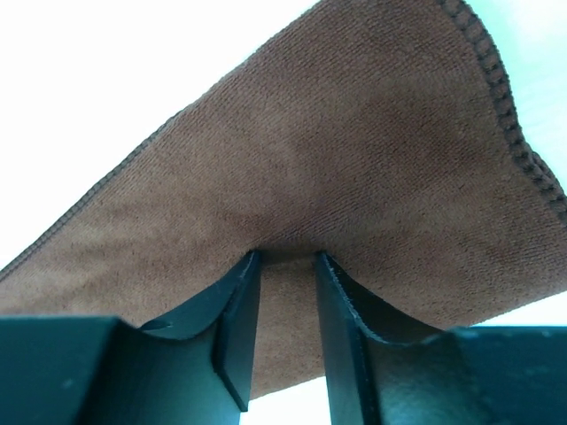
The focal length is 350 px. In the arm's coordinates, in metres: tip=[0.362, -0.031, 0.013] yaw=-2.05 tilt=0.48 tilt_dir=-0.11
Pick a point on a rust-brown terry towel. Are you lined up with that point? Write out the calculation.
Rust-brown terry towel: at (363, 141)
Spot straight below the gripper: (287, 259)
Error right in the picture: about 0.028 m
Error up in the picture: about 0.053 m
Picture right, in the arm's axes = (cos(yaw), sin(yaw)) = (cos(-2.05), sin(-2.05)) = (-0.461, -0.887)
Picture up, in the arm's axes = (-sin(yaw), cos(yaw)) = (0.887, -0.461)
Move = error right * picture right + error up * picture up = 0.028 * (-0.461, -0.887) + 0.053 * (0.887, -0.461) = (0.034, -0.049) m
New position = tip + move = (0.362, -0.031) + (0.034, -0.049) = (0.396, -0.080) m
Distance to move = sqrt(0.034^2 + (-0.049)^2) = 0.060 m
Lined up (within 0.02 m)? 0.060 >= 0.02, so no
